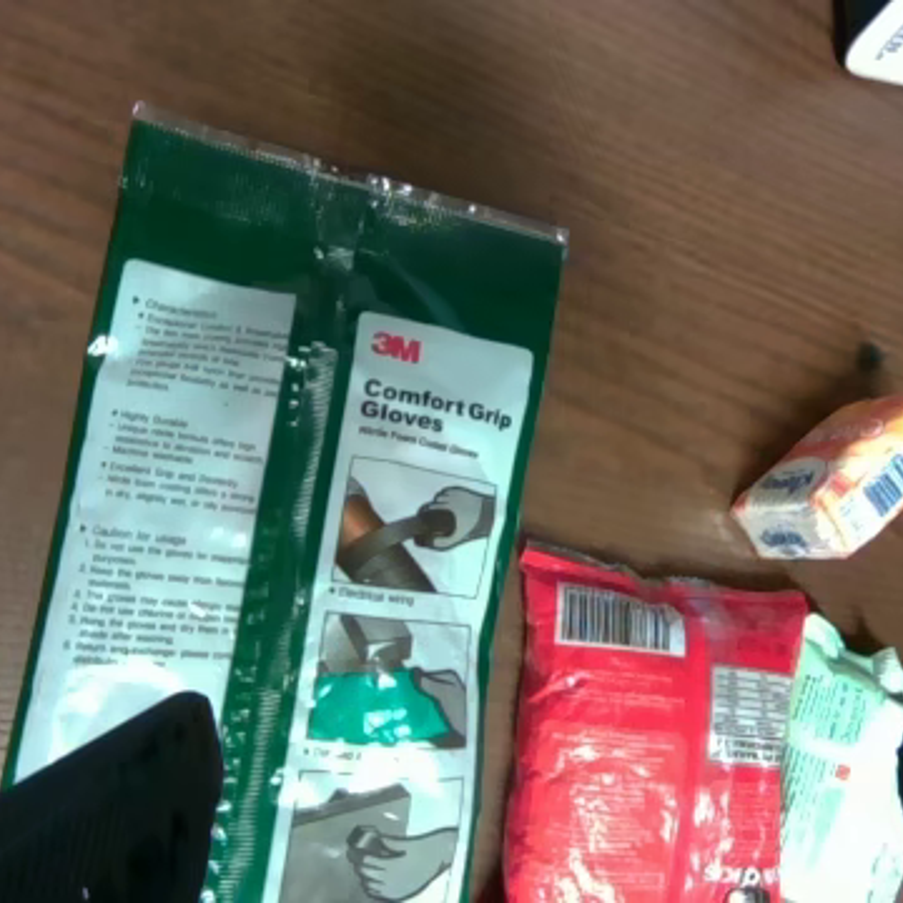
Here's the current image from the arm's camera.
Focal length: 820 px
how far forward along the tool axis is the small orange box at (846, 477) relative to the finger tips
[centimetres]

Approx. 17.4 centimetres.

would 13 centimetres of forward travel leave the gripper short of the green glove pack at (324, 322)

Yes

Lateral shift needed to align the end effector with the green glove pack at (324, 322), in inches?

About 2.8 inches to the left, I think.

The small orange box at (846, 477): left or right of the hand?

Right for the small orange box at (846, 477).

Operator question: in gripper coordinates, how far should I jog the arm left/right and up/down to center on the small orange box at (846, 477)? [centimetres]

It's 9.9 centimetres to the right and 5.6 centimetres down.

